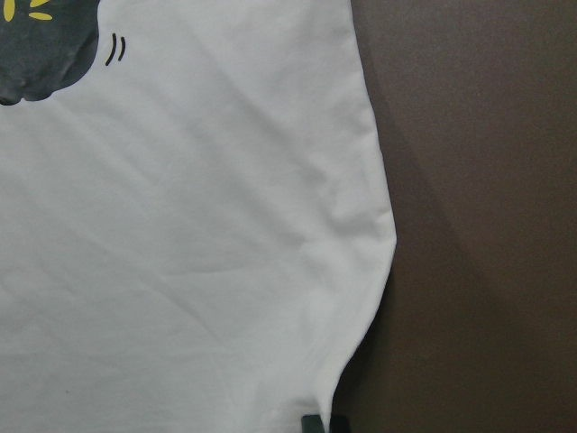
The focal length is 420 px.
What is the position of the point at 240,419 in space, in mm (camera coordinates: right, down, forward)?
(-28, 116, 237)

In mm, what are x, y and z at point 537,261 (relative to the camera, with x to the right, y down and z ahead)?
(122, 23, 205)

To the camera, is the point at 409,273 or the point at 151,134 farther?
the point at 151,134

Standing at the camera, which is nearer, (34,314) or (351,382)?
(351,382)

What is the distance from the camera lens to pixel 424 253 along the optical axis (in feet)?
0.720

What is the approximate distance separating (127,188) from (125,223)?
0.022m

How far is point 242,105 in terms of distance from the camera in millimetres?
249

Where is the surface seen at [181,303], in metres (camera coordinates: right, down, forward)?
(-0.065, 0.053, 0.251)

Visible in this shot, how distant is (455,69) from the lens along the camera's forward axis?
221 millimetres

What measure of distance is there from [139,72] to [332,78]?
4.96 inches

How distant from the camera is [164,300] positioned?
10.00 inches

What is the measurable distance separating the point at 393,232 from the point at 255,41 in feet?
0.456

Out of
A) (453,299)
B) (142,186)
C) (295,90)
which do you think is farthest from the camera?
(142,186)

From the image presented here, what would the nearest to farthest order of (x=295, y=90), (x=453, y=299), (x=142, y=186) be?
1. (x=453, y=299)
2. (x=295, y=90)
3. (x=142, y=186)

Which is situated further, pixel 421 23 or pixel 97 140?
pixel 97 140

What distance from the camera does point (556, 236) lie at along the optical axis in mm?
204

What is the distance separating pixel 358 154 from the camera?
230 mm

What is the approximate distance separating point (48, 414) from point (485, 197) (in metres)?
0.300

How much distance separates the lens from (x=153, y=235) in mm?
259

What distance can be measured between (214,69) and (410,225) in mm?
149

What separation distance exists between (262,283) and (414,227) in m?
0.090

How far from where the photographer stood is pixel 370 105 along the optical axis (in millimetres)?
231

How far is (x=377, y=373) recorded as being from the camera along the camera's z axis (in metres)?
0.222
